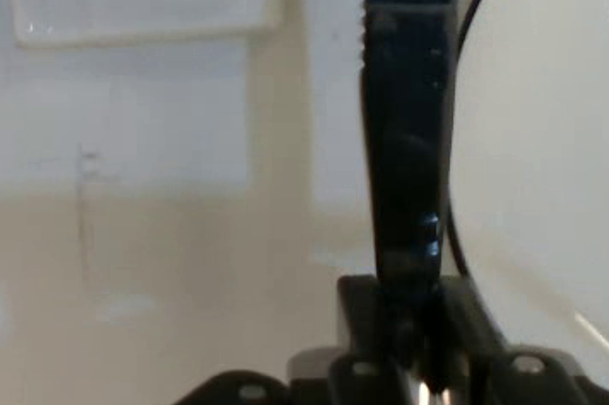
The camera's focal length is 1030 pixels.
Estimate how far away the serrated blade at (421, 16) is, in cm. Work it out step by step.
Actual size ≈ 1.3 cm
Endpoints: (364, 14), (455, 18)
Size in pixels = √((455 - 364)² + (18 - 14)²) = 91 px
Distance from the camera = focal length · actual size / size in pixels = 1030 · 1.3 / 91 = 14.7 cm
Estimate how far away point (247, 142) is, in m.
0.30
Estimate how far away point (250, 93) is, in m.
0.29
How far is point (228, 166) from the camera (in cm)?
29.7
